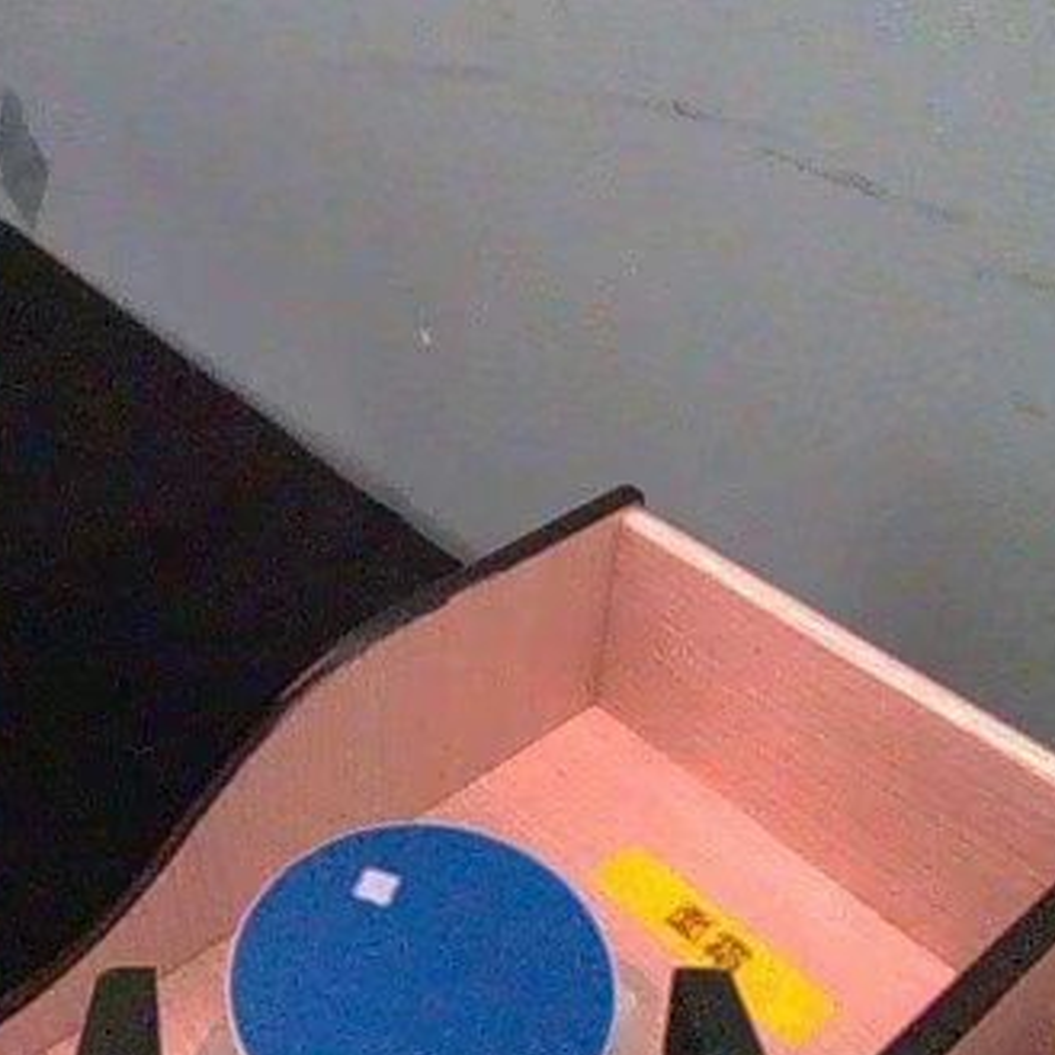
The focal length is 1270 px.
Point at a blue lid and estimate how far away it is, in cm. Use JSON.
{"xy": [421, 976], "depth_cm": 15.1}
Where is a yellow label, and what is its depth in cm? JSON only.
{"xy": [687, 921], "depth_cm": 24.4}
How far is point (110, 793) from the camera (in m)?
0.39
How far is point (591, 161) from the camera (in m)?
0.34
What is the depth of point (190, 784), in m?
0.39
